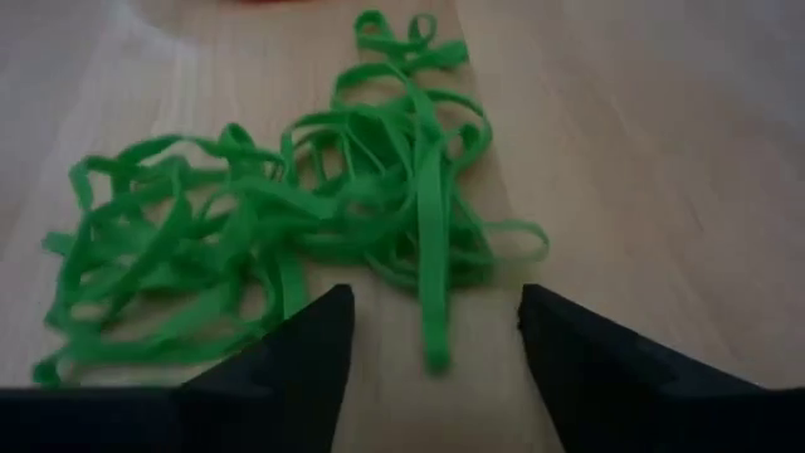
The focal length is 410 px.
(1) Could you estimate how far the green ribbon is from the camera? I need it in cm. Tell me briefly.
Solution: Roughly 11.8 centimetres from the viewpoint.
